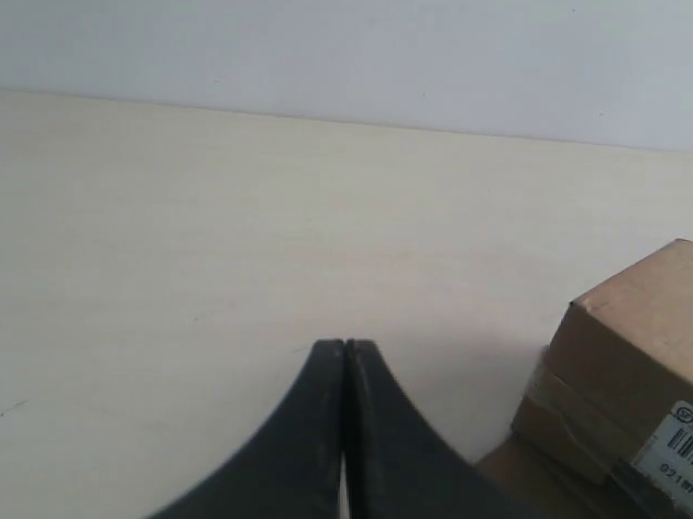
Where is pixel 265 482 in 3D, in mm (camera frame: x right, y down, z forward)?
(-10, 27, 67)

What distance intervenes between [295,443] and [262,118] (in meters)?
0.628

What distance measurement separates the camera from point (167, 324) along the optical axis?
367 mm

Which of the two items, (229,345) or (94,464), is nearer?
(94,464)

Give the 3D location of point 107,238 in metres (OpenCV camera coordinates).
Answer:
(-0.189, -0.017, 0.430)

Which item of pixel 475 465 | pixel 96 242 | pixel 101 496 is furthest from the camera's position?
pixel 96 242

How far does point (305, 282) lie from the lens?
424 mm

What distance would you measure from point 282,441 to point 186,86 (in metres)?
0.634

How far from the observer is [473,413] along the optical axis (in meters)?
0.346

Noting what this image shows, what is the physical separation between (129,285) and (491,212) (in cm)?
35.5

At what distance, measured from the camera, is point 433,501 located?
0.208 feet

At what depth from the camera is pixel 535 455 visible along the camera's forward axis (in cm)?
32.1

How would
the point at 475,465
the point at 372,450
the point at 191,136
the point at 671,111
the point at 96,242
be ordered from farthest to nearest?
1. the point at 671,111
2. the point at 191,136
3. the point at 96,242
4. the point at 475,465
5. the point at 372,450

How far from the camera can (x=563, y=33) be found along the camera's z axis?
66.3 centimetres

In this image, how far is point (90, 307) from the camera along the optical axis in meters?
0.369

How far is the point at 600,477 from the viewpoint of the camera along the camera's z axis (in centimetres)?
28.8

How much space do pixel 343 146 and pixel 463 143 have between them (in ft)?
0.559

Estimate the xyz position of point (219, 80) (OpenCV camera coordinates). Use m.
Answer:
(-0.152, -0.214, 0.640)

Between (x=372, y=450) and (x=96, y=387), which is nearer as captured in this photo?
(x=372, y=450)

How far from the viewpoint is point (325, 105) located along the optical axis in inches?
26.71

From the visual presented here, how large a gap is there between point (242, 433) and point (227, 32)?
46.6 centimetres

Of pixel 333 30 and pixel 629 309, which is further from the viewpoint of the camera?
pixel 333 30

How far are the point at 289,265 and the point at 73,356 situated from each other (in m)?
0.167
